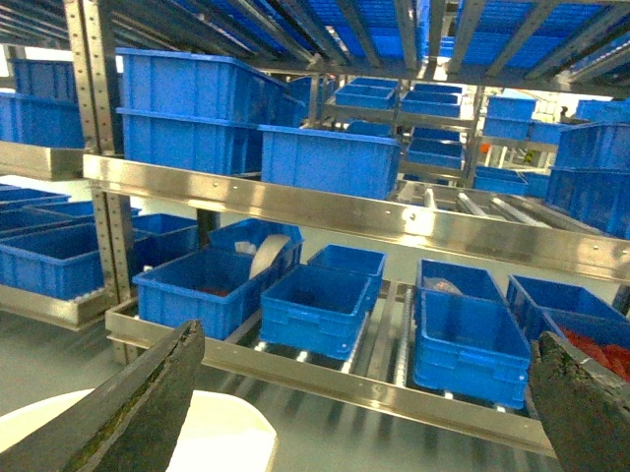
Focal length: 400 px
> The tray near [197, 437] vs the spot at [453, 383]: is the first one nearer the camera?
yes
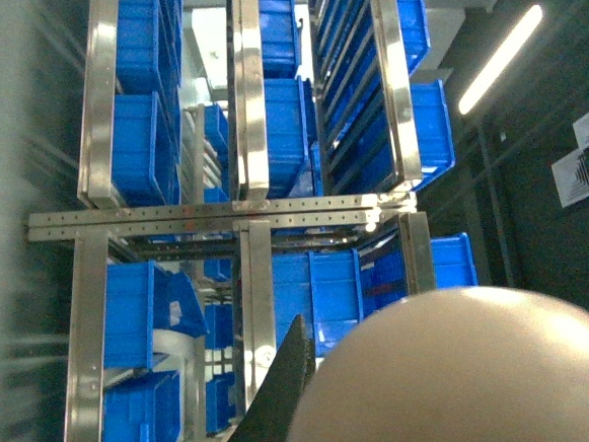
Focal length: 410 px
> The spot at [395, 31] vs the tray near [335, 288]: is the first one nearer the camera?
no
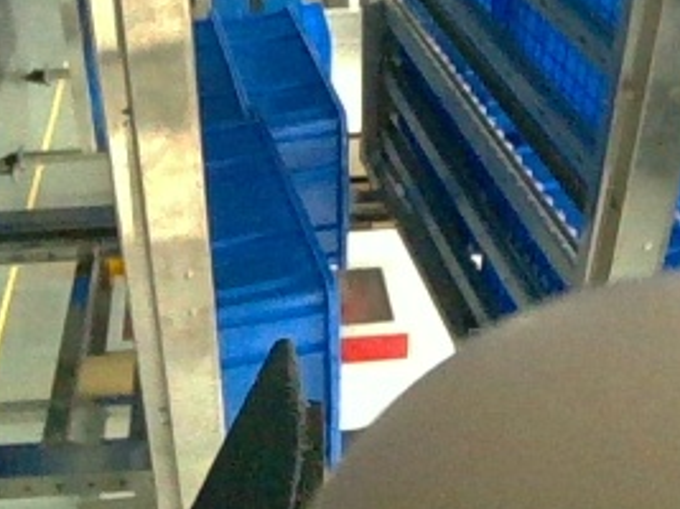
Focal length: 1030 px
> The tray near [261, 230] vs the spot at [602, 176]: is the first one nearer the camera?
no
